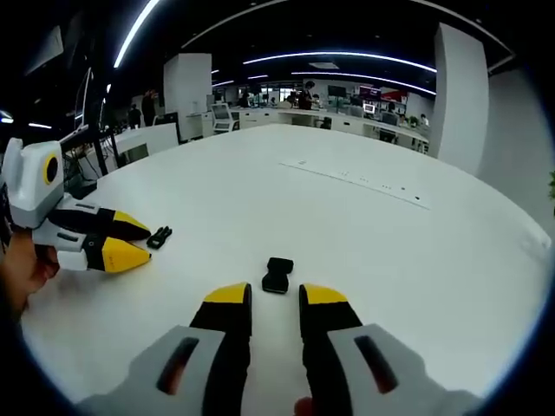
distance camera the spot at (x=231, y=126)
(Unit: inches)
117.0 in
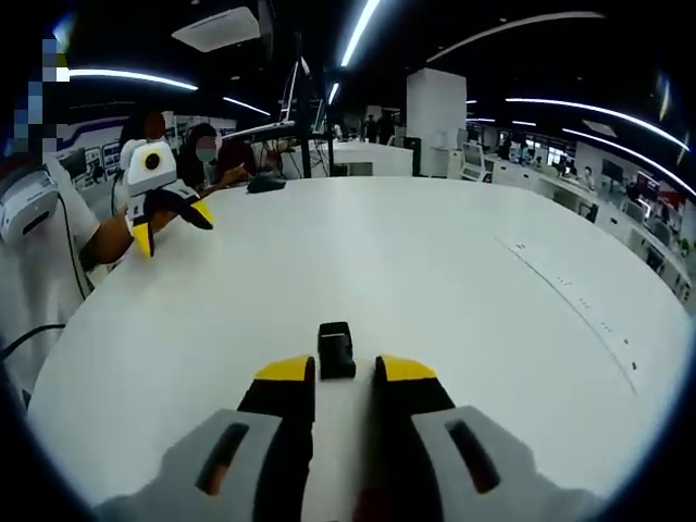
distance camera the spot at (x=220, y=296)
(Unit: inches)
7.4 in
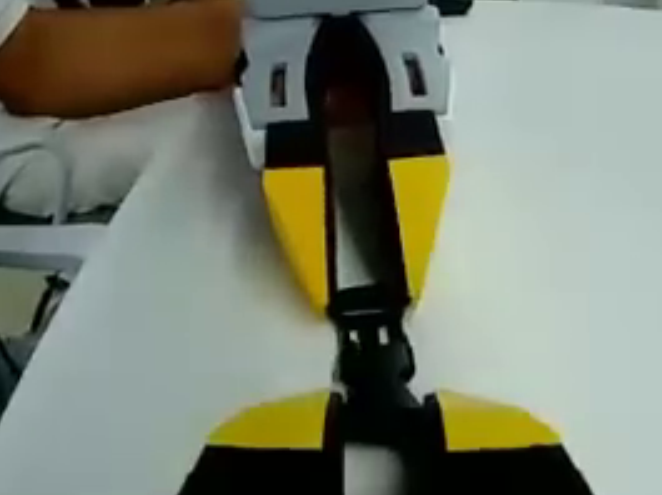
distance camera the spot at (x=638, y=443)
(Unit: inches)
4.7 in
